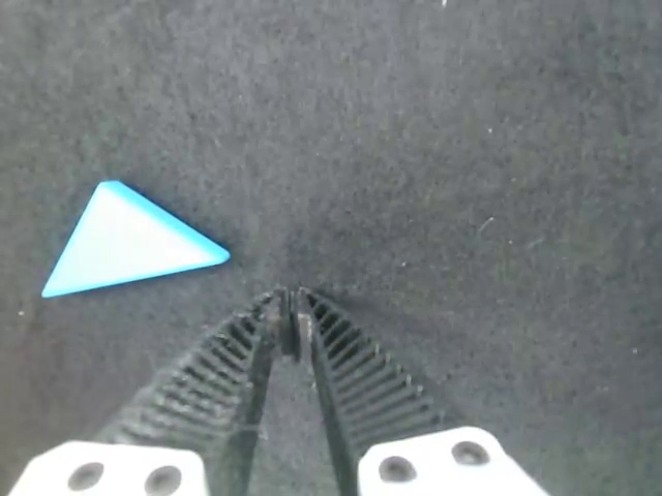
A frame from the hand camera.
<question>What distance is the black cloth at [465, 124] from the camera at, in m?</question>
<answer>Around 0.112 metres</answer>
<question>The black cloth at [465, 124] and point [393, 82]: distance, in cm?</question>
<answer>Around 2.0 centimetres</answer>
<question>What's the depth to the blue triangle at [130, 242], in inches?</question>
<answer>Around 4.4 inches</answer>
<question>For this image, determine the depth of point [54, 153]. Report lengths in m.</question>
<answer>Around 0.119 metres</answer>
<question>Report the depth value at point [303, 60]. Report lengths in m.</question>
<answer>Around 0.111 metres</answer>
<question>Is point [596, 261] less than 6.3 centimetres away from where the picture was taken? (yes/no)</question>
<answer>No</answer>
